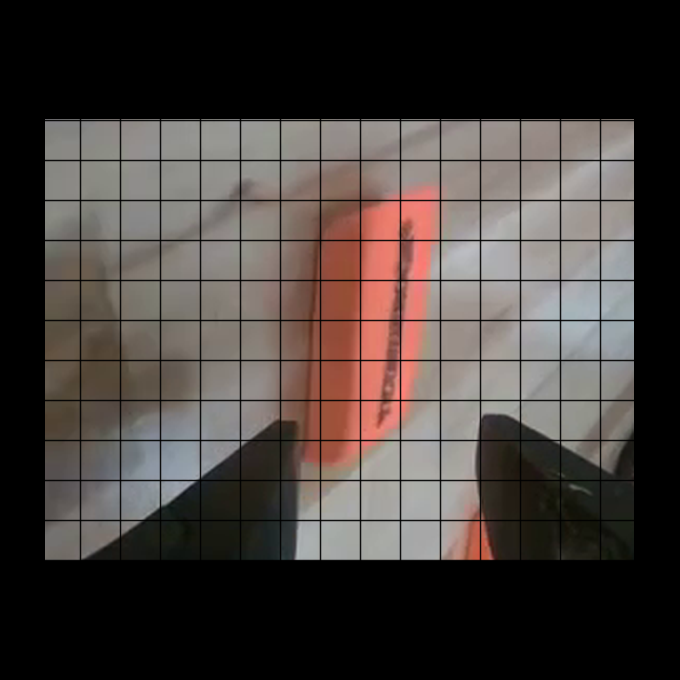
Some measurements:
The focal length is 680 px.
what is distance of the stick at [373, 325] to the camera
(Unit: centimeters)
11.6cm
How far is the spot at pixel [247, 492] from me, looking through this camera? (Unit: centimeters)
7.8cm
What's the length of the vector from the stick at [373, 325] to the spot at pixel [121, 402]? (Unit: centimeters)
4.5cm
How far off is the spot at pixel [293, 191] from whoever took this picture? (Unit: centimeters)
9.6cm
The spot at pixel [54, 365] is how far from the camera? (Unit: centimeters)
8.0cm
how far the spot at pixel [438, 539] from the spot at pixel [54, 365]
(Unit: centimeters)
16.1cm
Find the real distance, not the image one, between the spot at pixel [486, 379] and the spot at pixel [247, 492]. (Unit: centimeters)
13.0cm
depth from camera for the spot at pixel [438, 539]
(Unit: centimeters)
21.5cm
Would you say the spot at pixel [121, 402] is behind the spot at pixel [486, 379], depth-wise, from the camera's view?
No
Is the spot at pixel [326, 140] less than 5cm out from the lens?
No
